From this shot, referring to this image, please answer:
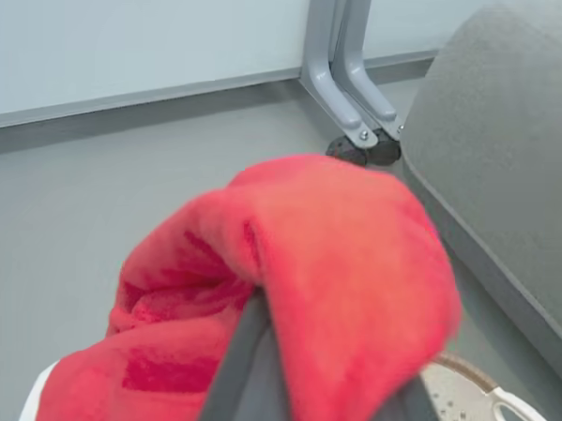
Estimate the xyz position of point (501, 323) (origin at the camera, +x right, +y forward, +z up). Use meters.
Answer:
(0.301, 0.600, -0.155)

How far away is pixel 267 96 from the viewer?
2.923 ft

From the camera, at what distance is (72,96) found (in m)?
0.669

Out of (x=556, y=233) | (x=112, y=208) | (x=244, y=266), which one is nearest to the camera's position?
(x=244, y=266)

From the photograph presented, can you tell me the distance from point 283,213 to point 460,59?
0.506m

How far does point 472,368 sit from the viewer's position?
0.386 metres

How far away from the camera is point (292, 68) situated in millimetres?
806

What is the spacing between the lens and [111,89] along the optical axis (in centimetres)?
68.7

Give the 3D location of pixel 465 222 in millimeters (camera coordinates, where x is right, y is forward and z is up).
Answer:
(223, 539, -15)

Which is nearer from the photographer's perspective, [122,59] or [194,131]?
[122,59]

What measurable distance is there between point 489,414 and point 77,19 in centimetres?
64.8

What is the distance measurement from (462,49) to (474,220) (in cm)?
19.8

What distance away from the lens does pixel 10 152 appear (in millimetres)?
708

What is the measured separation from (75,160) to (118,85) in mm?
134

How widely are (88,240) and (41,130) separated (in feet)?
0.803

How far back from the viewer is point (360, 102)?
79.2 cm

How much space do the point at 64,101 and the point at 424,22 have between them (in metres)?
0.644

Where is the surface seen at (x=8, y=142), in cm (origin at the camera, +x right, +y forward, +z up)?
(-41.4, 72.1, 10.3)

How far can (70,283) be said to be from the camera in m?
0.575

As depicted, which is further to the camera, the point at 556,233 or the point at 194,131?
the point at 194,131

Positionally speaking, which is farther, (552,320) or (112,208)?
(112,208)

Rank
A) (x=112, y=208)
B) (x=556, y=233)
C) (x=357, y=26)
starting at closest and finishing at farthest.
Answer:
1. (x=556, y=233)
2. (x=112, y=208)
3. (x=357, y=26)

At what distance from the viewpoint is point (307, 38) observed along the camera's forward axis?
0.771 meters
